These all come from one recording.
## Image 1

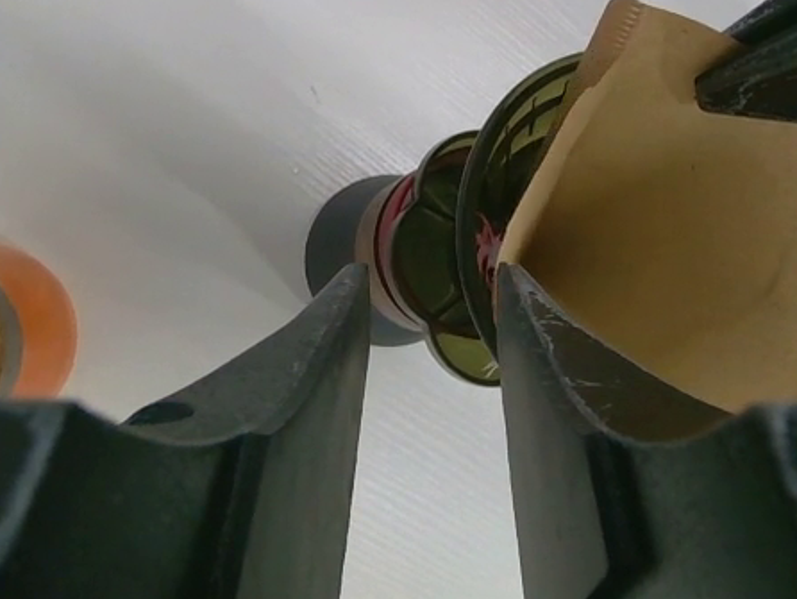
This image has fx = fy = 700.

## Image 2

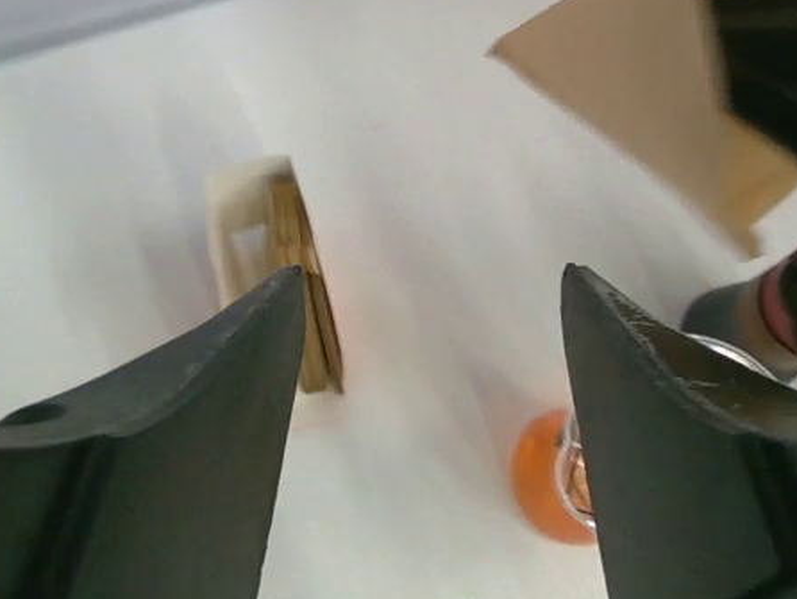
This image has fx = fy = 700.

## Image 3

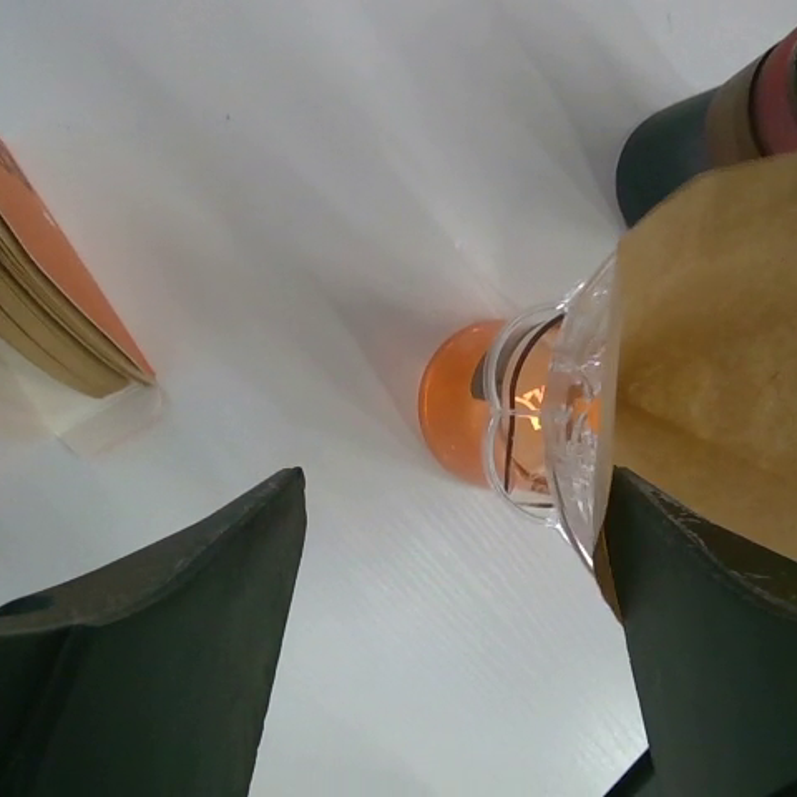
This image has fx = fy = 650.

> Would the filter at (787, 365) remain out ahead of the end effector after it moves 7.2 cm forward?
no
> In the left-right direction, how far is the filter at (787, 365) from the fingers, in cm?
9.0 right
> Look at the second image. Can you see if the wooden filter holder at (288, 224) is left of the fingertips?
yes
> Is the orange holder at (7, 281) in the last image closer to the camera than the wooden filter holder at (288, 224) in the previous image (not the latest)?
yes
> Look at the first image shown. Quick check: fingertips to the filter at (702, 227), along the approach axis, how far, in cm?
3.9
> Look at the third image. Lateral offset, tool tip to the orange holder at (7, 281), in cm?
15.6 left
